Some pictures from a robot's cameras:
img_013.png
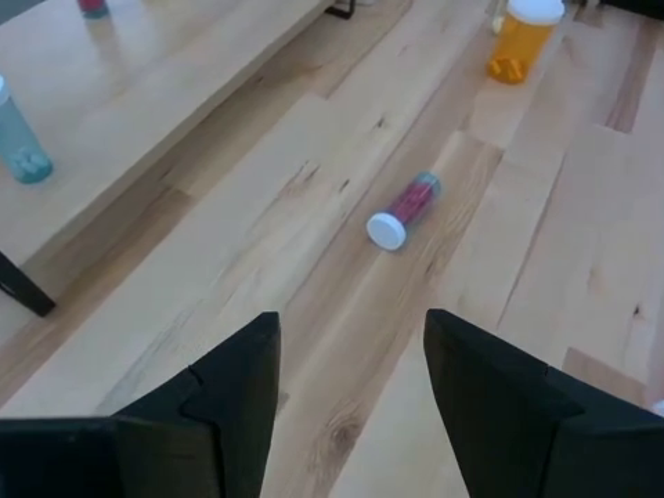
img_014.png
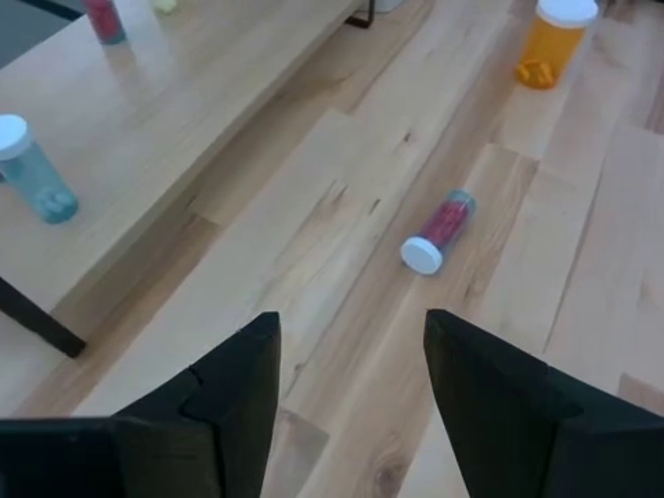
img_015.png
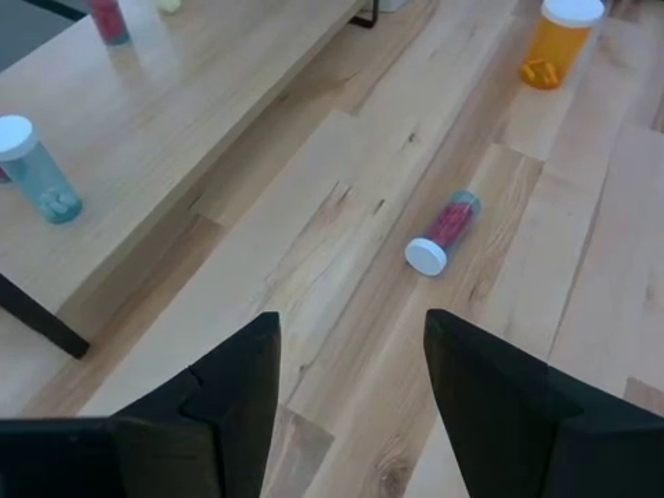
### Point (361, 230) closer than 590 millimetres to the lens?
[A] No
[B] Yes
B

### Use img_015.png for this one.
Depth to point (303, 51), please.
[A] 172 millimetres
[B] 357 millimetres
B

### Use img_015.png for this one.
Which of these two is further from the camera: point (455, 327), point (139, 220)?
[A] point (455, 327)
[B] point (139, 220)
B

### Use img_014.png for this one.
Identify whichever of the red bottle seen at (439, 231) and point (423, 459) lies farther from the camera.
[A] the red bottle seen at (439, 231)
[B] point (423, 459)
A

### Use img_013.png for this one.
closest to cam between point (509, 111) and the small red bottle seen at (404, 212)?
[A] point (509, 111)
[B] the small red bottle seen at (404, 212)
B

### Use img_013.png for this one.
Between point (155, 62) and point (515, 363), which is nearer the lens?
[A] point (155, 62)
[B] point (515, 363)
B

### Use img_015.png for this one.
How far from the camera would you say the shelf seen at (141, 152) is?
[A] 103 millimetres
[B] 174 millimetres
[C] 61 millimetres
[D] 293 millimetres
D

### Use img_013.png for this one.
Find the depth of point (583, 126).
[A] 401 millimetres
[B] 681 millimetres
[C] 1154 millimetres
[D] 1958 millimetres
A

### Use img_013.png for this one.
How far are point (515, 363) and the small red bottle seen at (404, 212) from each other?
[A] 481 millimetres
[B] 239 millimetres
B

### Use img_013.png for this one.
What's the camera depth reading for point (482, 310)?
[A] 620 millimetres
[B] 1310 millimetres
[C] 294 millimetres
C

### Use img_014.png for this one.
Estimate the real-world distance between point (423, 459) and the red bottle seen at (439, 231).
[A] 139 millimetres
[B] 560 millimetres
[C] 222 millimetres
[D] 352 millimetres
A

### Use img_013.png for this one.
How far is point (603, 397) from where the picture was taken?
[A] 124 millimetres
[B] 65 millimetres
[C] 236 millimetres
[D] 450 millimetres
B

